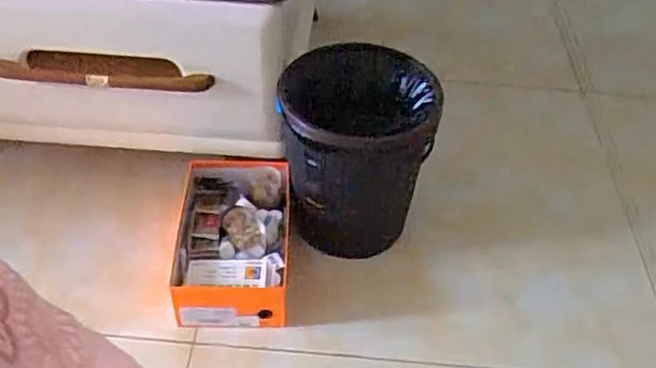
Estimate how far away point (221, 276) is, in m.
1.09
